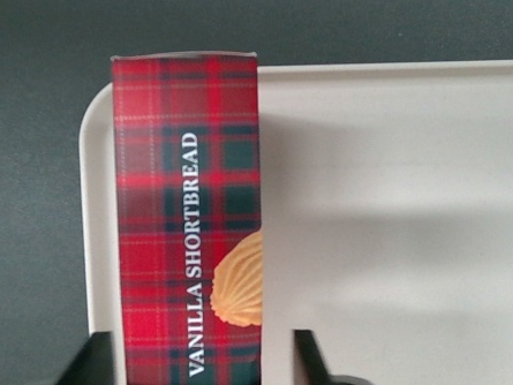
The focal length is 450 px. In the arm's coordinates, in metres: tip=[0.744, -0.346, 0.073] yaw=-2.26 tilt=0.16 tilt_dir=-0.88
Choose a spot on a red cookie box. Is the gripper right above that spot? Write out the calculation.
Red cookie box: pixel (188, 265)
Going straight down, the gripper lands at: (198, 343)
Error right in the picture: about 0.000 m
Error up in the picture: about 0.036 m
Picture right, in the arm's axes = (cos(yaw), sin(yaw)) = (cos(-2.26), sin(-2.26)) = (-0.636, -0.772)
Picture up, in the arm's axes = (-sin(yaw), cos(yaw)) = (0.772, -0.636)
Move = error right * picture right + error up * picture up = 0.000 * (-0.636, -0.772) + 0.036 * (0.772, -0.636) = (0.028, -0.023) m
Goal = tip + move = (0.744, -0.346) + (0.028, -0.023) = (0.772, -0.369) m
Distance to move = sqrt(0.028^2 + (-0.023)^2) = 0.036 m
Lined up (within 0.02 m)? 0.036 >= 0.02, so no
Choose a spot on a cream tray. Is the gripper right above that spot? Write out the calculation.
Cream tray: pixel (413, 265)
Going straight down, the gripper lands at: (198, 343)
Error right in the picture: about 0.108 m
Error up in the picture: about 0.017 m
Picture right, in the arm's axes = (cos(yaw), sin(yaw)) = (cos(-2.26), sin(-2.26)) = (-0.636, -0.772)
Picture up, in the arm's axes = (-sin(yaw), cos(yaw)) = (0.772, -0.636)
Move = error right * picture right + error up * picture up = 0.108 * (-0.636, -0.772) + 0.017 * (0.772, -0.636) = (-0.056, -0.094) m
Goal = tip + move = (0.744, -0.346) + (-0.056, -0.094) = (0.688, -0.440) m
Distance to move = sqrt((-0.056)^2 + (-0.094)^2) = 0.109 m
Lined up (within 0.02 m)? 0.109 >= 0.02, so no
